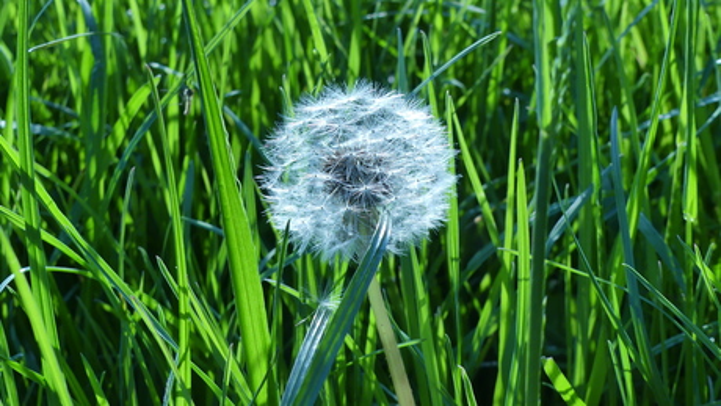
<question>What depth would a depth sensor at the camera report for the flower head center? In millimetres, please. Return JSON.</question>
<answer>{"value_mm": 309}</answer>
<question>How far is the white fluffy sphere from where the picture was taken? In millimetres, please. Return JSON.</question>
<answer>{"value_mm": 311}</answer>
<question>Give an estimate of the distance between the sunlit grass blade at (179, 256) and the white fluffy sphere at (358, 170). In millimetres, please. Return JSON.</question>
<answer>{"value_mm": 46}</answer>
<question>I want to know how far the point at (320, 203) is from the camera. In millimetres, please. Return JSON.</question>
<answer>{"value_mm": 317}</answer>
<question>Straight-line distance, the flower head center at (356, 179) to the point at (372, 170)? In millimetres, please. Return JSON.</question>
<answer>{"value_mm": 4}</answer>
